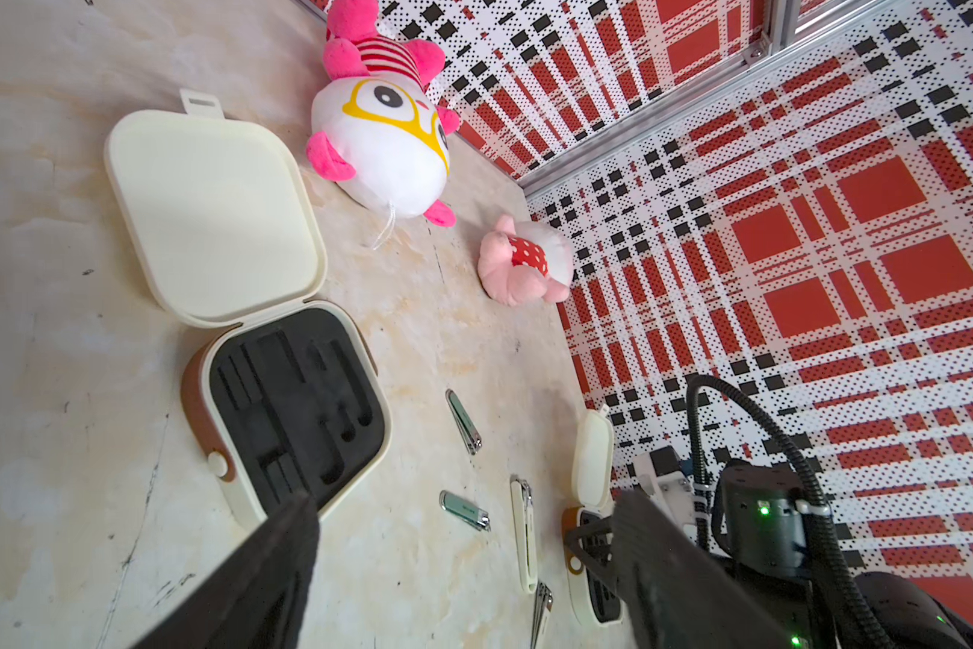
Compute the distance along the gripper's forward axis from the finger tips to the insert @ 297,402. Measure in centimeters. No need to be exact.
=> Estimated 11cm.
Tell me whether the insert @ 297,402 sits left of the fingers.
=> Yes.
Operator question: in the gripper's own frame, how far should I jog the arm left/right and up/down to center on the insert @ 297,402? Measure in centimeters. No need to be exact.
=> Move 9cm left and 7cm down.
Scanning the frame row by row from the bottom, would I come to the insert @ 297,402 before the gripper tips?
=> No.
